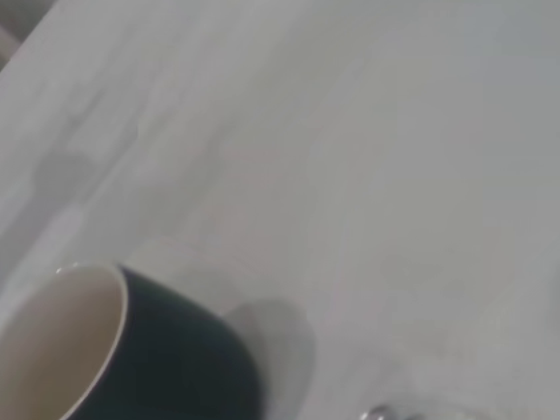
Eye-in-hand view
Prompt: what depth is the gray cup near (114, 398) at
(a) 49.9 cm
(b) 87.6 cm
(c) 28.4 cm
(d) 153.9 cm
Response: c

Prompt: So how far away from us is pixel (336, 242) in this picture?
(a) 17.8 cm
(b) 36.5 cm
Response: b

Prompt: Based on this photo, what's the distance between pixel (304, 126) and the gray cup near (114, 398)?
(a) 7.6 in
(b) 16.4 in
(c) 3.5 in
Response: a

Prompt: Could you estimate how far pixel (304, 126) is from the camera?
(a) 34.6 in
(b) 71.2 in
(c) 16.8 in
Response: c

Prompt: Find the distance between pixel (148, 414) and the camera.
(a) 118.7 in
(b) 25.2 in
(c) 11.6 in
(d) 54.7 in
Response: c

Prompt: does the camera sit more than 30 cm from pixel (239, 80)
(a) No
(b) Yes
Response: b

